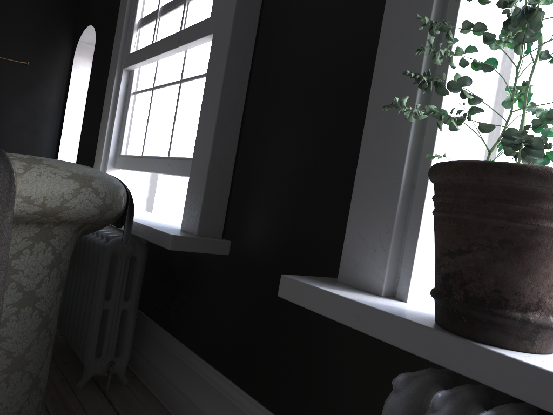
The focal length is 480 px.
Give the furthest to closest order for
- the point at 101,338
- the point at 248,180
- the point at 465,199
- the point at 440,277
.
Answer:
the point at 101,338 > the point at 248,180 > the point at 440,277 > the point at 465,199

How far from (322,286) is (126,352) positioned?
1.68 m

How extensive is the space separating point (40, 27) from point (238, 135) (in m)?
4.08

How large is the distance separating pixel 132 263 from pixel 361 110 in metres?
1.59

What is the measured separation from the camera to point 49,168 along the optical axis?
1487mm

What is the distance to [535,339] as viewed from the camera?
2.95 feet

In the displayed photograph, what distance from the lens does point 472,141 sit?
151cm

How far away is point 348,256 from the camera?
142cm

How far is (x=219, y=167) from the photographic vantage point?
2219mm

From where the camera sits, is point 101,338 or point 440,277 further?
point 101,338

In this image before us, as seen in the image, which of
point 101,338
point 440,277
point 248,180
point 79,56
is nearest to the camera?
point 440,277

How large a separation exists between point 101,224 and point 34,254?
1.24 ft

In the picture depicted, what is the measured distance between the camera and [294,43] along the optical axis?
79.1 inches

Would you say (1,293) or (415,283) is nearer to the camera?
(415,283)

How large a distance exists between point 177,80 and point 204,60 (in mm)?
317

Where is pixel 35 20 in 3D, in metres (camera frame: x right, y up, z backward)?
(-2.58, 2.10, -5.11)

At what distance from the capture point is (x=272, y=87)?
6.89 feet

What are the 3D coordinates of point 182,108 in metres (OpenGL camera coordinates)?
(-0.54, 0.62, -2.75)

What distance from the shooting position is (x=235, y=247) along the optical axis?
7.14 feet

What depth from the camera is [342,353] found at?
158cm

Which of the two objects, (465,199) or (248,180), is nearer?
(465,199)

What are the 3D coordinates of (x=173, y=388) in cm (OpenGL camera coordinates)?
(-52, -86, -241)

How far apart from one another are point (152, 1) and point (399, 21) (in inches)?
93.9
